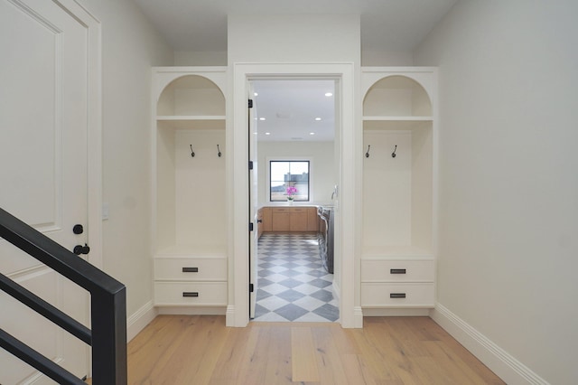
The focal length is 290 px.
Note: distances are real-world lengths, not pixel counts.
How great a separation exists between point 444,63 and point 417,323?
2.38 metres

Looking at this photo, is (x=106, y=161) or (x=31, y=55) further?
(x=106, y=161)

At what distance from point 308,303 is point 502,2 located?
3037 mm

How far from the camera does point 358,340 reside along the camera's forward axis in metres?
2.35

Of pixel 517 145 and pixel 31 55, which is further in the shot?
pixel 517 145

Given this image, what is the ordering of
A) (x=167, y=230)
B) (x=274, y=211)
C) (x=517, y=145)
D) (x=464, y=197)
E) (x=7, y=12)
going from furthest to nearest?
(x=274, y=211)
(x=167, y=230)
(x=464, y=197)
(x=517, y=145)
(x=7, y=12)

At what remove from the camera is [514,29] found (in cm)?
181

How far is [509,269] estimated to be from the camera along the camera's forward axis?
1.84 meters

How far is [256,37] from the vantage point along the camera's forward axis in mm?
2572

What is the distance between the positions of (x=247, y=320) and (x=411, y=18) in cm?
313

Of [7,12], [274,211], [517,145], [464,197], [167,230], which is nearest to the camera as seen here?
[7,12]

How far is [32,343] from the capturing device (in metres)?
1.47

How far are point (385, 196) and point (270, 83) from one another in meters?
2.25

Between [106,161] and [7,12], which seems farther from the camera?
[106,161]

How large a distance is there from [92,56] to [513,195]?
2.86 meters

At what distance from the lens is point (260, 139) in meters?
8.42

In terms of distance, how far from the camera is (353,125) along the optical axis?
8.44 feet

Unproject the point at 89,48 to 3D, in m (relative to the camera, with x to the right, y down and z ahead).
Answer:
(-1.30, -0.94, 1.87)

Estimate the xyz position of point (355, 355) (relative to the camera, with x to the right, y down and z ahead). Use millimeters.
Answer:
(490, 1203, 2121)

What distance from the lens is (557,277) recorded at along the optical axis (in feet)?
5.00

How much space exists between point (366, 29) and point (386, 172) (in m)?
1.47

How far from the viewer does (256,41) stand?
2572 mm

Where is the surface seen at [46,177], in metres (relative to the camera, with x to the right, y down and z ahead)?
(-1.33, -0.08, 1.57)
